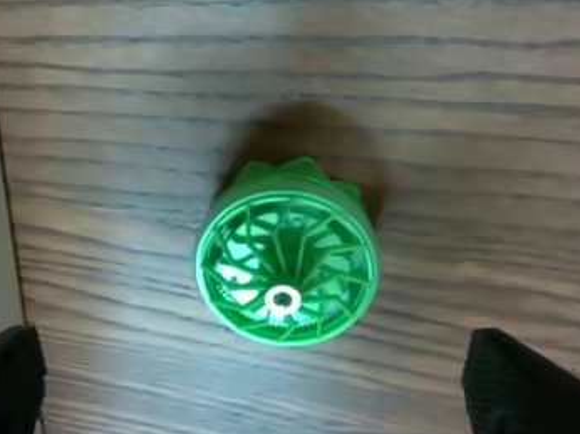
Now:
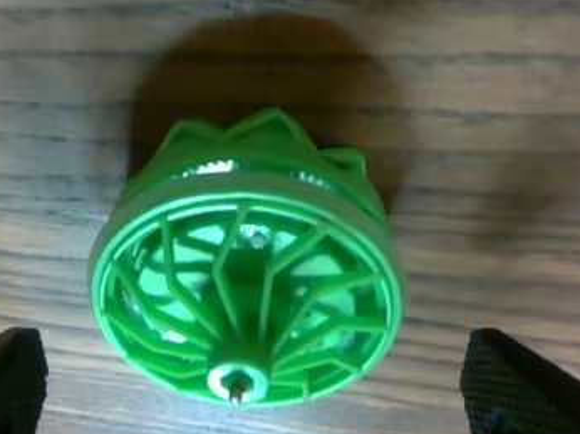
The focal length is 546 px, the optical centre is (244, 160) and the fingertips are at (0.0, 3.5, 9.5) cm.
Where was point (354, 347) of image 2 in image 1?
[349, 299]
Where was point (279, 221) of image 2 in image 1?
[310, 210]
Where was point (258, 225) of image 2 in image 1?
[297, 213]
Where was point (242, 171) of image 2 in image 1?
[290, 181]
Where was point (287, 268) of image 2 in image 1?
[312, 239]
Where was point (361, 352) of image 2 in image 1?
[353, 303]
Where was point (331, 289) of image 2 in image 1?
[335, 251]
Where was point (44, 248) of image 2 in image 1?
[149, 246]
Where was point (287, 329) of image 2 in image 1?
[310, 273]
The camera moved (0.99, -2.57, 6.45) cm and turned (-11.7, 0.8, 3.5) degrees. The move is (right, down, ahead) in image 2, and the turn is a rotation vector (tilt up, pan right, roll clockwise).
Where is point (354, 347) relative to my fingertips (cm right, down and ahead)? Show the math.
In image 1: (349, 299)
Lens distortion: small
With the camera's turn undone = (349, 299) rotated by (11.7, -0.8, -3.5) degrees = (343, 178)
Disparity in y = 178 - 347 = -169 px
Pixels from centre = 178 - 160 = 18 px
Depth = (focal length × move down - pixels from centre × move ahead) / disparity = (546 × (-2.57) - 18 × 6.45) / (-169) = (-1403.22 - 116.1) / (-169) = -1519.32 / (-169) = 9.0 cm
Right of the camera = (x - centre x) × depth / focal length = (354 - 244) × 9.0 / 546 = 1.8 cm
Down from the camera = (y - centre y) × depth / focal length = (347 - 160) × 9.0 / 546 = 3.1 cm
Offset = (right, down, depth) - fingertips = (1.8, 3.1, 9.0) - (0.0, 3.5, 9.5) = (1.8, -0.4, -0.5) cm
Would closing now pinch that exact spot? yes
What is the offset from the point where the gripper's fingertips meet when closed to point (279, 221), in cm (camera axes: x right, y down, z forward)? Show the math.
In image 1: (310, 210)
Lens distortion: small
With the camera's turn undone = (310, 210) rotated by (11.7, -0.8, -3.5) degrees = (302, 94)
Disparity in y = 94 - 221 = -127 px
Pixels from centre = 94 - 160 = -66 px
Depth = (focal length × move down - pixels from centre × move ahead) / disparity = (546 × (-2.57) - (-66) × 6.45) / (-127) = (-1403.22 - (-425.7)) / (-127) = -977.52 / (-127) = 7.7 cm
Right of the camera = (x - centre x) × depth / focal length = (279 - 244) × 7.7 / 546 = 0.5 cm
Down from the camera = (y - centre y) × depth / focal length = (221 - 160) × 7.7 / 546 = 0.9 cm
Offset = (right, down, depth) - fingertips = (0.5, 0.9, 7.7) - (0.0, 3.5, 9.5) = (0.5, -2.6, -1.8) cm
Would closing now pinch that exact spot? no
